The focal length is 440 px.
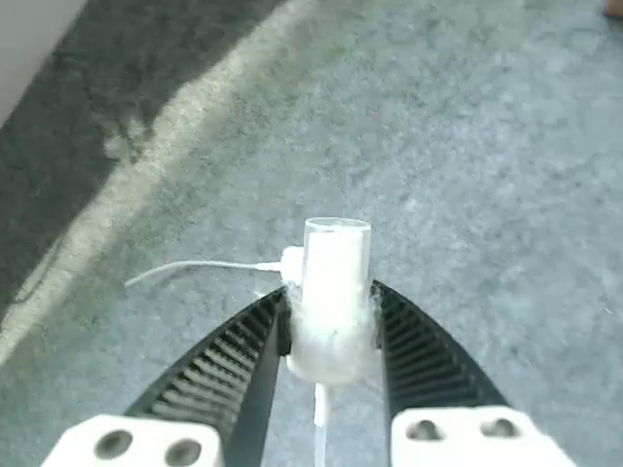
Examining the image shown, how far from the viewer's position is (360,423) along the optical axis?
25.9 centimetres

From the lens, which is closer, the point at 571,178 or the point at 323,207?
the point at 571,178

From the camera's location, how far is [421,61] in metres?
0.233

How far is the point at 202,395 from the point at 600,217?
0.690 ft

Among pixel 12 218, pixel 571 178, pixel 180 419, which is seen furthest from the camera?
pixel 12 218

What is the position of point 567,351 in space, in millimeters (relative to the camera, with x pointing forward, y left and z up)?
(224, -130, -61)

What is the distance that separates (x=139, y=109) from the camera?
0.284 meters

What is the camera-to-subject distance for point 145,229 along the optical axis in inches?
11.38

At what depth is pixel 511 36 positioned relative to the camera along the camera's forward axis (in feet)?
0.722

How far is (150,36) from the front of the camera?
27.8cm

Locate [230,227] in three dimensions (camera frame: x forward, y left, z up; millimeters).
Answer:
(272, 50, 4)

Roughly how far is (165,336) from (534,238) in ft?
0.753

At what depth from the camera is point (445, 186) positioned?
0.768 ft

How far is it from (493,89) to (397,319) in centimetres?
16.5

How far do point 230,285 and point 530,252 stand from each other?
0.171 m

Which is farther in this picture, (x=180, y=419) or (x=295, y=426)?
(x=295, y=426)

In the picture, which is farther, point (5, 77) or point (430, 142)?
point (5, 77)

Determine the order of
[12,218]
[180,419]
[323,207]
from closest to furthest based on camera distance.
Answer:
[180,419]
[323,207]
[12,218]

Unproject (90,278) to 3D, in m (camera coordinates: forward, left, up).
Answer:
(0.304, 0.153, -0.032)

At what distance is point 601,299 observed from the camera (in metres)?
0.218

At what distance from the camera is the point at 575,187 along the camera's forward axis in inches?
8.54

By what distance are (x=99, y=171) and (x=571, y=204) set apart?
0.283 m

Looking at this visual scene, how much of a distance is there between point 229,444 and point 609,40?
9.50 inches
